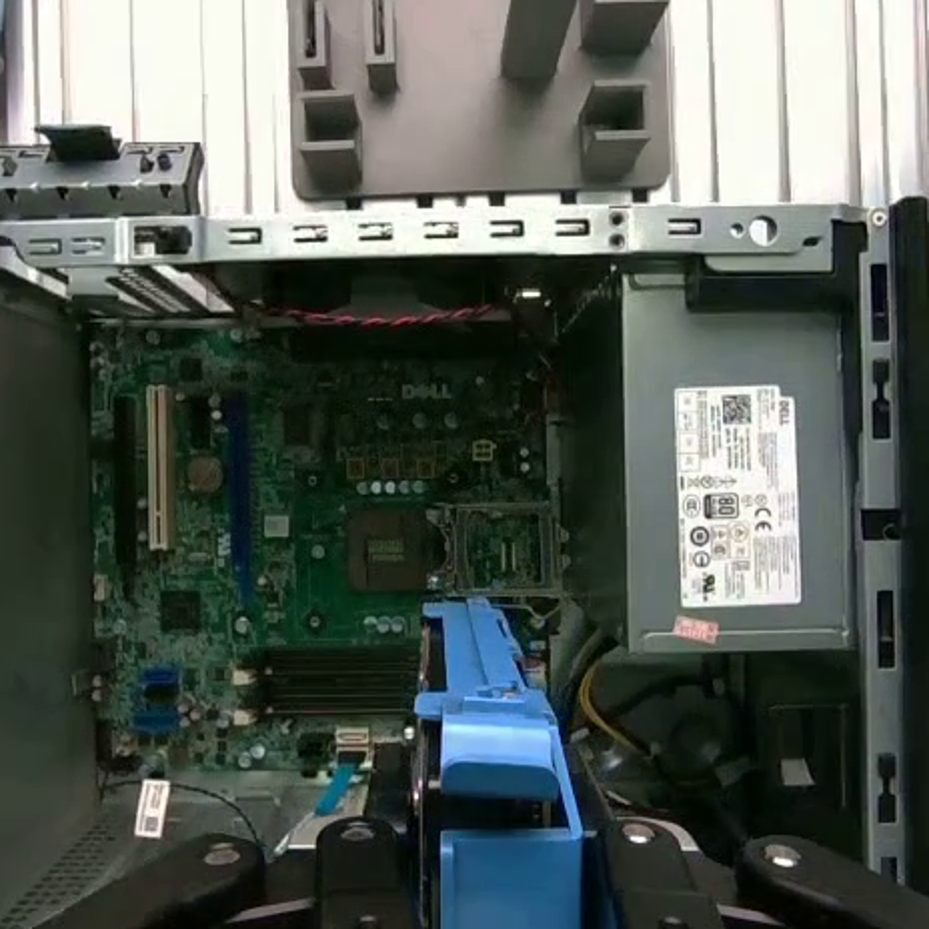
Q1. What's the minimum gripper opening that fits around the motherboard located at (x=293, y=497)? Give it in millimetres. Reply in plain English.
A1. I'd say 246 millimeters.

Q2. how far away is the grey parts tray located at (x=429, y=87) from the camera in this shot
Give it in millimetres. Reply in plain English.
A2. The camera is 434 millimeters from the grey parts tray located at (x=429, y=87).

